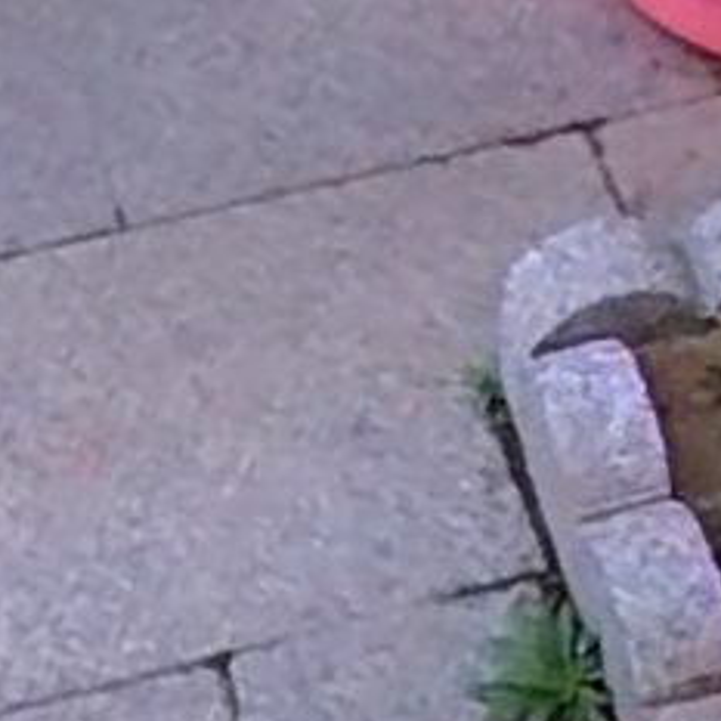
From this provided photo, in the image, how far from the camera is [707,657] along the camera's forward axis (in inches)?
34.22

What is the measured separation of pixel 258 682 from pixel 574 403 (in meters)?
0.229

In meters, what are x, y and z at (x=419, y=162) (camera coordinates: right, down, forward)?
(0.038, -0.130, 1.212)

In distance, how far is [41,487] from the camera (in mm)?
1074

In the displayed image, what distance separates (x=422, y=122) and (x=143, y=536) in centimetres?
35.2

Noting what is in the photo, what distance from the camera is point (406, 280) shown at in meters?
1.152

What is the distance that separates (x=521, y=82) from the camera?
1240 mm

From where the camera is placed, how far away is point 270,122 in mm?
1227

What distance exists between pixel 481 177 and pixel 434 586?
304 mm

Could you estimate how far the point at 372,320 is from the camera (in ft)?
3.713

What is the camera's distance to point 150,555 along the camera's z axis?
3.417 feet

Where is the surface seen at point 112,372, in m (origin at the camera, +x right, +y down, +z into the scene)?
(-0.147, 0.007, 1.115)

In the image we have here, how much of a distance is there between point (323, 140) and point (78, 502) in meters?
0.303

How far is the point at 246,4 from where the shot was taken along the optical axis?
1284mm

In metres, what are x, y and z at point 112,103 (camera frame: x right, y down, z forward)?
(-0.164, -0.170, 1.231)

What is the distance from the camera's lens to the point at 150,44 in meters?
1.259

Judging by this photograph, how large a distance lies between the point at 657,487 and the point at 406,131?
0.388 m
